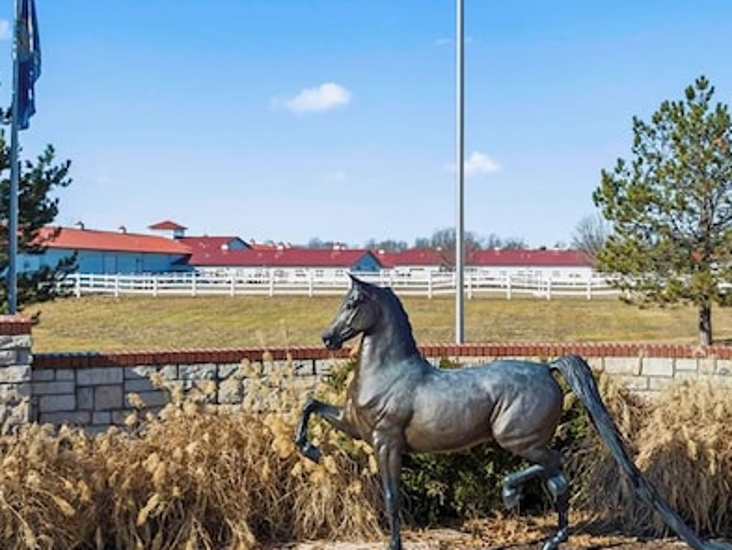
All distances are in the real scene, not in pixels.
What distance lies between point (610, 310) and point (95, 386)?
20.7 m

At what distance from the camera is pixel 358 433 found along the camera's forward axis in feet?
18.4

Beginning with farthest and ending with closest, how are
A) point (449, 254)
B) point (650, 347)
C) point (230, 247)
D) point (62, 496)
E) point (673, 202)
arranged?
point (230, 247)
point (449, 254)
point (673, 202)
point (650, 347)
point (62, 496)

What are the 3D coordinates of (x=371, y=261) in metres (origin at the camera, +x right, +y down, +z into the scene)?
(0.50, -0.96, 57.10)

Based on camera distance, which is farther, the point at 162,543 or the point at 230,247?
the point at 230,247

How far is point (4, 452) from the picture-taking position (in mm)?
6449

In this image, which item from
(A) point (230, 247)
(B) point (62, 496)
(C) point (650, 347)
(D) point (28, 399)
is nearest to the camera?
(B) point (62, 496)

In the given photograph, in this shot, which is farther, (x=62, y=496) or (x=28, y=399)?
(x=28, y=399)

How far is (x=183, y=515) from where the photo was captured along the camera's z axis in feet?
19.9

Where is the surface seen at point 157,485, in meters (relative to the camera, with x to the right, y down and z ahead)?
(-1.52, 1.56, 5.87)

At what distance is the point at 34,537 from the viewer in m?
5.41

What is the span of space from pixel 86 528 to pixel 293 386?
7.07 feet

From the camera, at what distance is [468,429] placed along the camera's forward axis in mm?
5343

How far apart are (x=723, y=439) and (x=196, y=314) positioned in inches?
834

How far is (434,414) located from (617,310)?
70.6ft

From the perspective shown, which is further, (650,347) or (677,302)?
(677,302)

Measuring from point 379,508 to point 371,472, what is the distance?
13.3 inches

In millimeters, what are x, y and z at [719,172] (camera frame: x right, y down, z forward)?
(7132, -2072, 14731)

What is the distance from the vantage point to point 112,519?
236 inches

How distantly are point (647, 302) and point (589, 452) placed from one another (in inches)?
393

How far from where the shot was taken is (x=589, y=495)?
21.4 ft

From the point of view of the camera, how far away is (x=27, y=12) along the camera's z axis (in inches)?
394

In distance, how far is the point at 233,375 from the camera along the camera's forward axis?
7.93m
